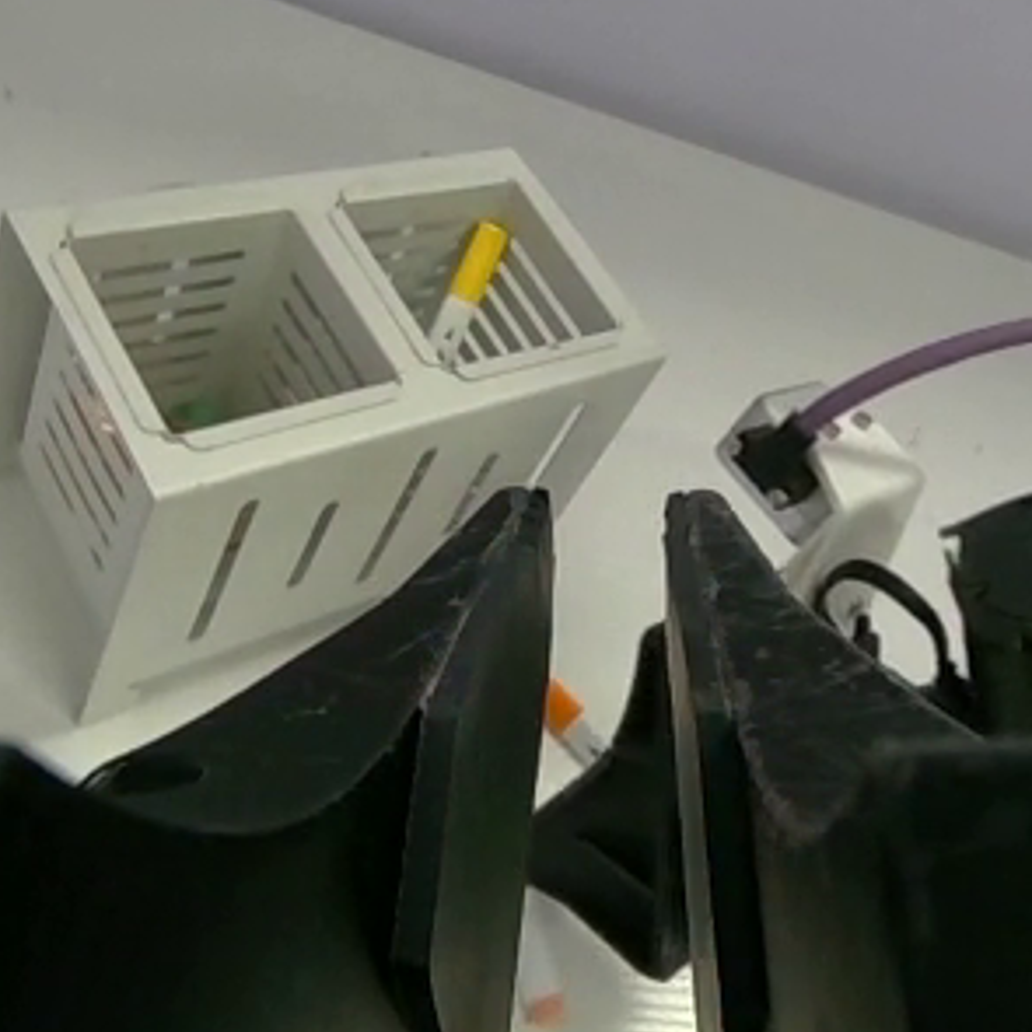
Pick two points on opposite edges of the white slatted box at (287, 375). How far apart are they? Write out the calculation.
Actual size ≈ 20.2 cm
Opposite edges: (27, 475), (593, 260)
Apparent size = √((593 - 27)² + (475 - 260)²) = 605 px
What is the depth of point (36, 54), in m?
0.622
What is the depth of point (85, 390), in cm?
38.8
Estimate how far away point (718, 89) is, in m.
0.813
